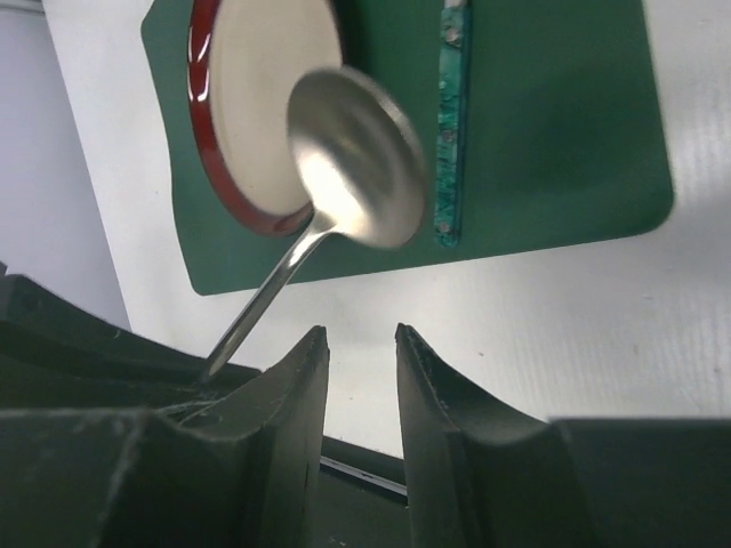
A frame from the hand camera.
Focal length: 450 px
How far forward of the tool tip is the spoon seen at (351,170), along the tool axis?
36 millimeters along the approach axis.
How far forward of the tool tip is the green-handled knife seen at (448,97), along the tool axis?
125 millimeters along the approach axis.
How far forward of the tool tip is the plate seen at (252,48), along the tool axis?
247 millimeters along the approach axis.
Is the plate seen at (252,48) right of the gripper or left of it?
Confirmed: left.
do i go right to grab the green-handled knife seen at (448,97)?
yes
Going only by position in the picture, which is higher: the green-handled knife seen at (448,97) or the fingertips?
The green-handled knife seen at (448,97) is higher in the picture.
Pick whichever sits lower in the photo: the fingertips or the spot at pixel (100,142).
The fingertips are lower in the photo.
